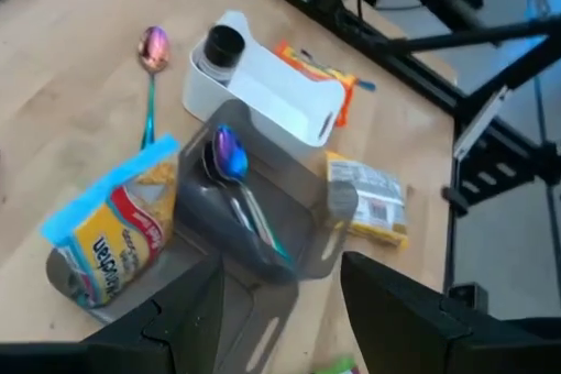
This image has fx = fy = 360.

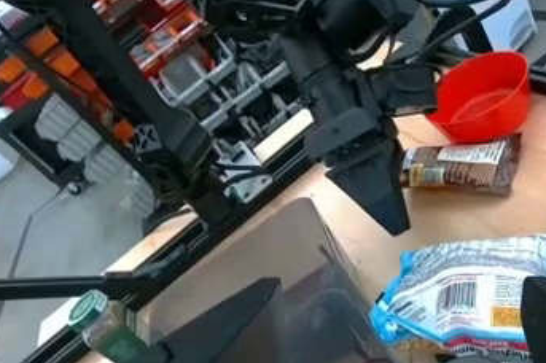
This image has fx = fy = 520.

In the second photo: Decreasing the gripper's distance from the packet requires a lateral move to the right.
